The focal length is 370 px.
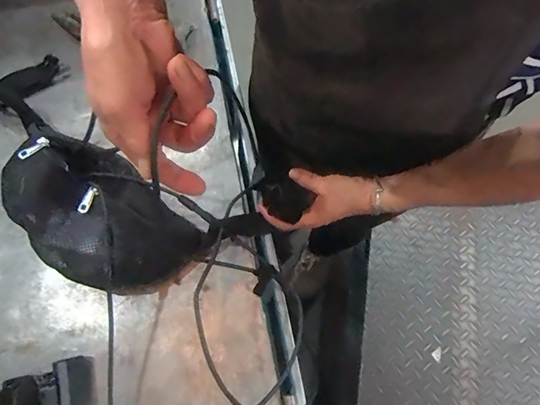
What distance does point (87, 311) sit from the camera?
44.9 centimetres

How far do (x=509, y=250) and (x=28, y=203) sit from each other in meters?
1.013

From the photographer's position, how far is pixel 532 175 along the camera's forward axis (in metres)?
0.356

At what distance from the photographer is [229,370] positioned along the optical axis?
16.95 inches

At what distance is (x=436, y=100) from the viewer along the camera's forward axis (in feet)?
0.769

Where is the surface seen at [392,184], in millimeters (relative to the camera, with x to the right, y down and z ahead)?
(141, -21, 426)

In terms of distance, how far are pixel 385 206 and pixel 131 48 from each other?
0.326 meters

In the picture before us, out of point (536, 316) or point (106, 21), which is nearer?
point (106, 21)

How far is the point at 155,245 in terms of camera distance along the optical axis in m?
0.428

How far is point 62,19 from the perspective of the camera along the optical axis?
0.600 metres

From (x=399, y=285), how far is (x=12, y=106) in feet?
2.775

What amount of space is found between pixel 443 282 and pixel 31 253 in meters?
0.841

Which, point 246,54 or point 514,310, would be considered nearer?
point 246,54

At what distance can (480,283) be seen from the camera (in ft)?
2.891

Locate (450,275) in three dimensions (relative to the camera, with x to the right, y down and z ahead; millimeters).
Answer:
(435, 176, 888)

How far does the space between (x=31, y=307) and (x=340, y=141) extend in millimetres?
426

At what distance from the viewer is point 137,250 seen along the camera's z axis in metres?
0.423

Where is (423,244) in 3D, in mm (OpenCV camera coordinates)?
(381, 103, 914)

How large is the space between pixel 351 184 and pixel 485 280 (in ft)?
2.109

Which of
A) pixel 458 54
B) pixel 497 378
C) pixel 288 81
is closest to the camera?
pixel 458 54

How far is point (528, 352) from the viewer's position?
83.2 cm

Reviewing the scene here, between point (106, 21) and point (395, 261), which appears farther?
point (395, 261)

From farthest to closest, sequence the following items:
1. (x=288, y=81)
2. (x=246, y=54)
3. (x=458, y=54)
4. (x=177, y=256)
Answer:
(x=246, y=54) → (x=177, y=256) → (x=288, y=81) → (x=458, y=54)
